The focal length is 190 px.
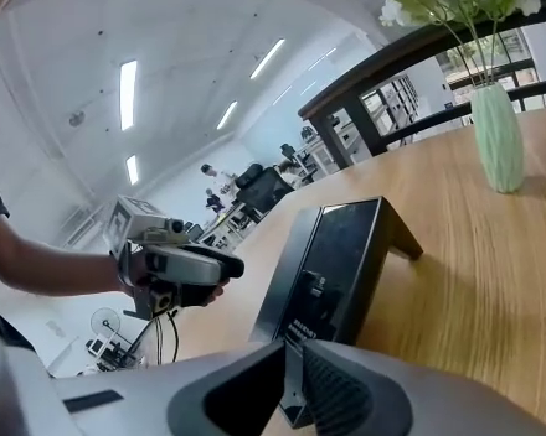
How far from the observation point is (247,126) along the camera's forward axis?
5.62m

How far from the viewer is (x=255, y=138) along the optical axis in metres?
5.70

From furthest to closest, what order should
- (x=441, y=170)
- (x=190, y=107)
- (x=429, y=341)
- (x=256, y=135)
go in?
(x=256, y=135) > (x=190, y=107) > (x=441, y=170) > (x=429, y=341)

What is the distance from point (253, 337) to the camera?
186 millimetres

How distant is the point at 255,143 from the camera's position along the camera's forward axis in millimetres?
5797

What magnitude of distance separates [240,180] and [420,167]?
184.0cm

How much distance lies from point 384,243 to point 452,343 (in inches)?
3.89

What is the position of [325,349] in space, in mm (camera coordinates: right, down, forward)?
(27, 68, 79)

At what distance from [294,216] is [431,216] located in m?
0.41

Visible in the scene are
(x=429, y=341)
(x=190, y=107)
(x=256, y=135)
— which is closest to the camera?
(x=429, y=341)

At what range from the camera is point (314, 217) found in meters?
0.19

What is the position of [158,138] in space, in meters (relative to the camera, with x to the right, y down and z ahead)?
(-3.031, -2.178, 4.517)

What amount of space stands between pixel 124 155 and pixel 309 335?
5.45 m

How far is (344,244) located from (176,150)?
6018 millimetres

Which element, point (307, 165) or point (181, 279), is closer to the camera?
point (181, 279)

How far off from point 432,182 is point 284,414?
36.5 cm

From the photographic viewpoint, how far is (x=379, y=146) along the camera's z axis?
22.48 inches

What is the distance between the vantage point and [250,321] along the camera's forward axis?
0.951 feet

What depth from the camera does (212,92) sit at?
4454mm

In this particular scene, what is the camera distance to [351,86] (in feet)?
1.61

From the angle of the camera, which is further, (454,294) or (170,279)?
(170,279)

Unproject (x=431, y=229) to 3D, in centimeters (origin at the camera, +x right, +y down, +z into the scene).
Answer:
(19.2, 0.8, 18.3)

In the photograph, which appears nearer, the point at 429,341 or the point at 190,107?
the point at 429,341
